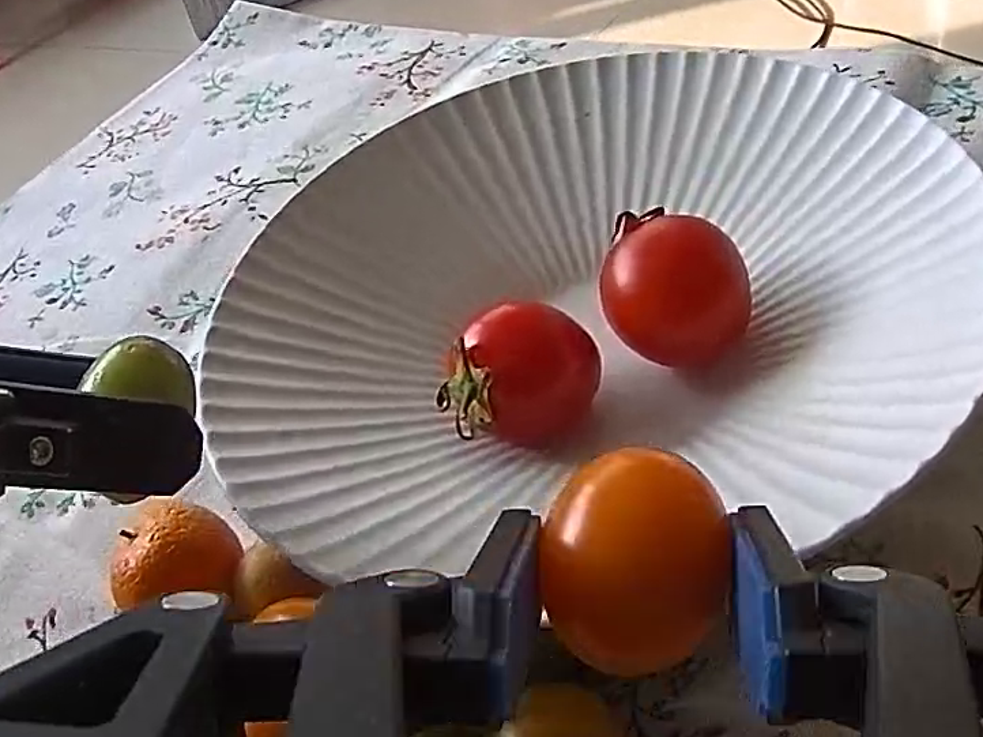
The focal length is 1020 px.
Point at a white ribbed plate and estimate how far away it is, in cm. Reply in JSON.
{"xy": [878, 248], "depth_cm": 26.2}
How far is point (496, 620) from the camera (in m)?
0.104
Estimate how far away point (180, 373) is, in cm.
19.2
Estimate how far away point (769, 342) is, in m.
0.263
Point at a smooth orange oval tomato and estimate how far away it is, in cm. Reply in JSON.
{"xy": [636, 537], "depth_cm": 13.9}
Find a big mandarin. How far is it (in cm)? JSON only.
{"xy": [174, 549], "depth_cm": 22.0}
